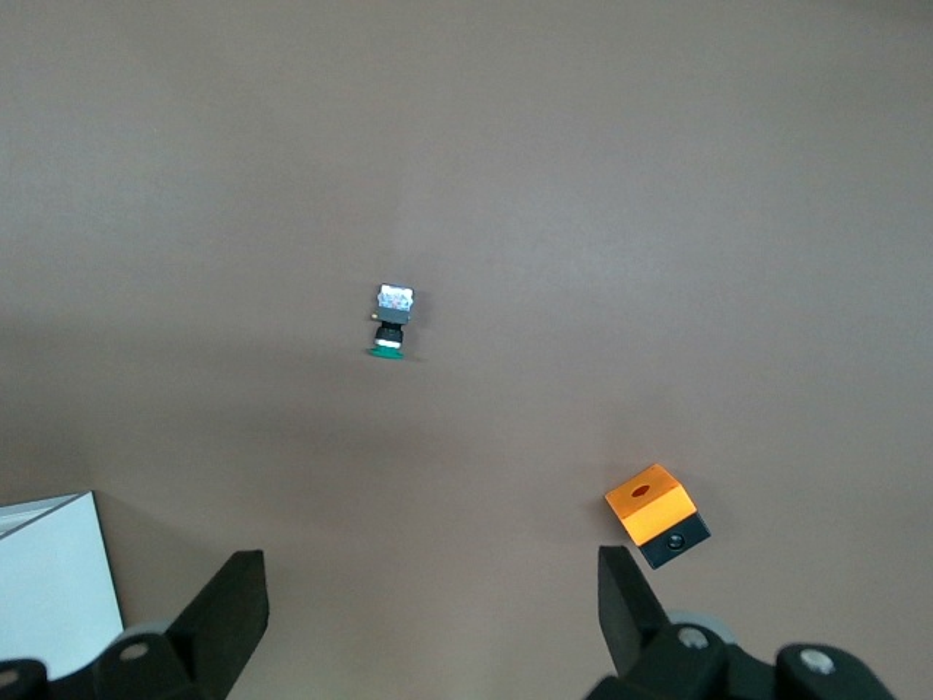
- i wonder if the orange block is wider than 30 millimeters
Write 1 for yes and 0 for no.
- 1
